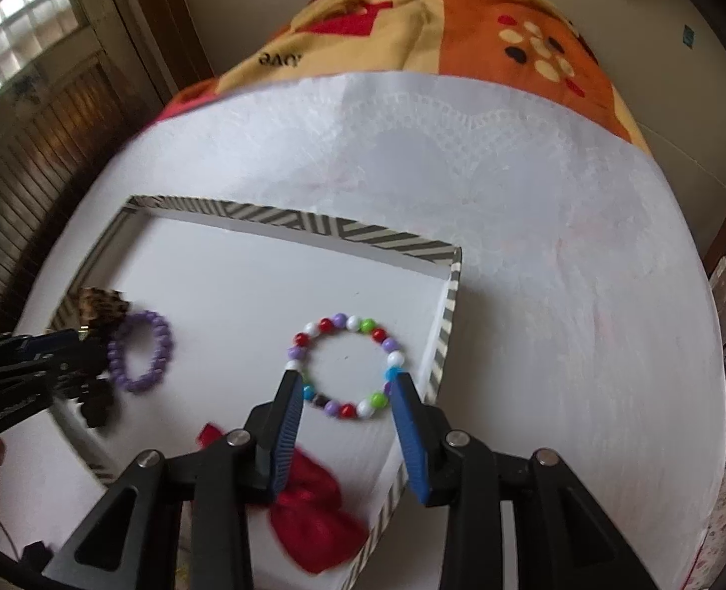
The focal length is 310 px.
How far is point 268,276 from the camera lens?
216mm

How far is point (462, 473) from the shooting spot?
0.06 metres

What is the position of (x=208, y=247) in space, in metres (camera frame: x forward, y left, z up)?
(0.237, 0.132, 0.042)

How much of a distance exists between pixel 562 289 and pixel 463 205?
0.10 meters

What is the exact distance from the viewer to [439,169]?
22.0cm

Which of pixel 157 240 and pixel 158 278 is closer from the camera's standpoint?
pixel 158 278

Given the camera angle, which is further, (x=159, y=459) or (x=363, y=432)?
(x=363, y=432)

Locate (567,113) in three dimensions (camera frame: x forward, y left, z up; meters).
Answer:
(0.205, -0.199, 0.174)

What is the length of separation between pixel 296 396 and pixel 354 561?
10.0 cm

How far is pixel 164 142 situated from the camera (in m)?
0.29

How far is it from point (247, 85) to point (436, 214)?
26.4 centimetres

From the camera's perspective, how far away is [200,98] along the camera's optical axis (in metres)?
0.28

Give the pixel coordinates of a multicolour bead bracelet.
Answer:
[353, 323]

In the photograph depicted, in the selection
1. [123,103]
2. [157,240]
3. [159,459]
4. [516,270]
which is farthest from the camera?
[123,103]

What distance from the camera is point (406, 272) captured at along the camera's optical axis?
8.18 inches

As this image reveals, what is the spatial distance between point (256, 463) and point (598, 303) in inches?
9.40

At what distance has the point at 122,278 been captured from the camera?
23.3 cm

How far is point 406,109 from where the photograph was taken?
0.741 ft
